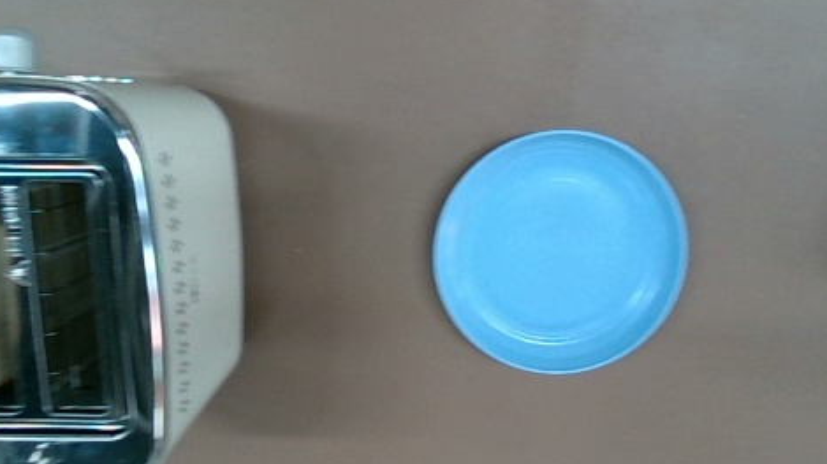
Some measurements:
Could you tell me the width of the blue plate, in meters? Format: JSON
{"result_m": 0.201}
Is the blue plate nearer the camera than the toaster, or is it the reverse? Format: JSON
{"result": "toaster"}
